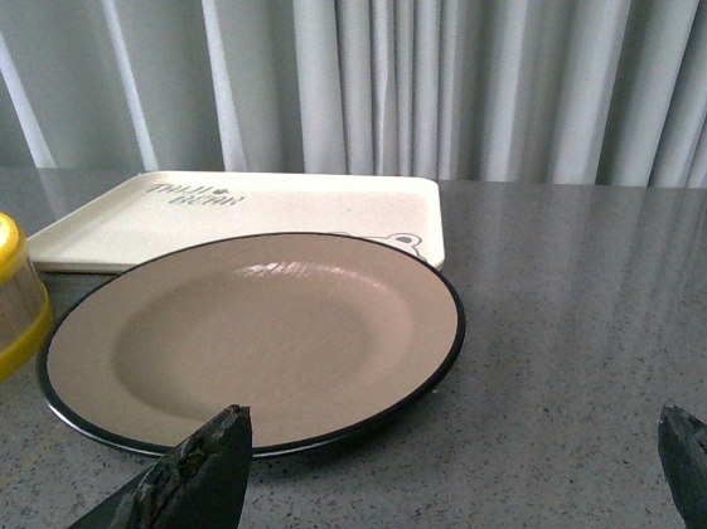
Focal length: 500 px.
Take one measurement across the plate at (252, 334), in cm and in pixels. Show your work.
Actual size: about 21.1 cm
Edges: (37, 362), (465, 330)
Size in pixels = sqrt((465 - 37)^2 + (362 - 330)^2) = 429 px
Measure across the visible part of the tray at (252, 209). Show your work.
Actual size: about 39.1 cm
Edges: (52, 223), (441, 218)
Size in pixels = sqrt((441 - 52)^2 + (223 - 218)^2) = 389 px
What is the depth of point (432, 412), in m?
0.288
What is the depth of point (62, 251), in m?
0.464
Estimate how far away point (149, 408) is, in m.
0.228
